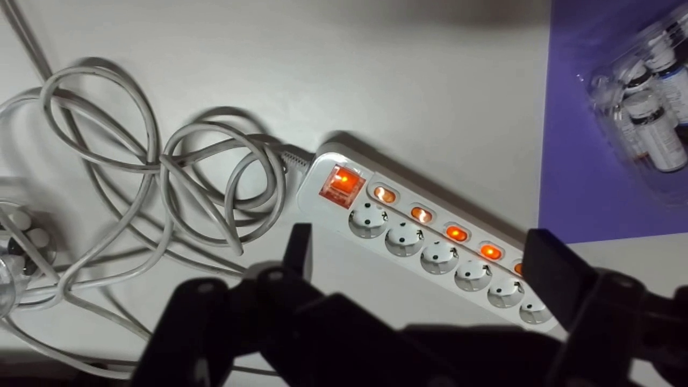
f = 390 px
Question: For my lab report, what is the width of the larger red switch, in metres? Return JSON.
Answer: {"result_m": 0.032}

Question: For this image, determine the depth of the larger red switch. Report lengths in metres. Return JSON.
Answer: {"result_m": 0.377}

